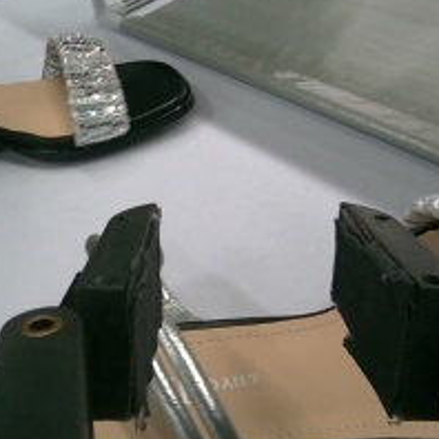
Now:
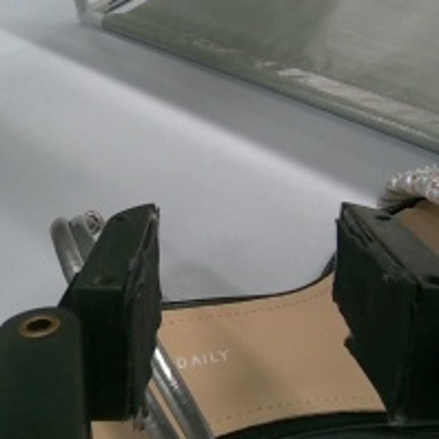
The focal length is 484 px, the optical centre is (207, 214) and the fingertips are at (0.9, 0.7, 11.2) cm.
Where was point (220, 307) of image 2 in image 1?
[245, 327]
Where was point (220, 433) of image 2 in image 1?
out of view
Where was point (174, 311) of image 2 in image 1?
[201, 331]
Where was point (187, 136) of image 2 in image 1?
[206, 146]
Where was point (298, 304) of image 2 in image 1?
[323, 327]
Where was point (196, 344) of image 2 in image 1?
[225, 366]
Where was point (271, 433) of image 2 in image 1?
out of view
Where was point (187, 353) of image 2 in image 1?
[218, 375]
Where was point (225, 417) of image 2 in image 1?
out of view
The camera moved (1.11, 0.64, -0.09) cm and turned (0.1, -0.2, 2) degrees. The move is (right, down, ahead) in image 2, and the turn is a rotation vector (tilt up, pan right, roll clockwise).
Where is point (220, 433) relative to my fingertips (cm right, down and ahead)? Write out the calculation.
In image 1: out of view, so can't triangulate
Depth ≈ 12.9 cm
Right of the camera = (x − centre x) × depth ÷ focal length = (220 − 207) × 12.9 ÷ 484 = 0.3 cm
Down from the camera = (y − centre y) × depth ÷ focal length = (433 − 214) × 12.9 ÷ 484 = 5.8 cm
From the fingertips = (right, down, depth) − fingertips = (0.3, 5.8, 12.9) − (0.9, 0.7, 11.2) = (-0.6, 5.1, 1.7) cm
If I closed now, would that point be between the fingertips? no
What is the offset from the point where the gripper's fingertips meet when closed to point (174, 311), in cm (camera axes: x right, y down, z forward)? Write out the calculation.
In image 1: (201, 331)
Lens distortion: small
Without the rotation = (201, 331) rotated by (-0.1, 0.2, -2) degrees = (207, 332)
Disparity in x = 207 − 174 = 33 px
Pixels from centre = 207 − 207 = 0 px
Depth = (focal length × move right − pixels from centre × move ahead) ÷ disparity = (484 × 1.11 − 0 × (-0.09)) ÷ 33 = (537.24 − 0) ÷ 33 = 537.24 ÷ 33 = 16.3 cm
Right of the camera = (x − centre x) × depth ÷ focal length = (174 − 207) × 16.3 ÷ 484 = -1.1 cm
Down from the camera = (y − centre y) × depth ÷ focal length = (311 − 214) × 16.3 ÷ 484 = 3.3 cm
From the fingertips = (right, down, depth) − fingertips = (-1.1, 3.3, 16.3) − (0.9, 0.7, 11.2) = (-2.0, 2.6, 5.1) cm
If I closed now, would that point be between the fingertips? no
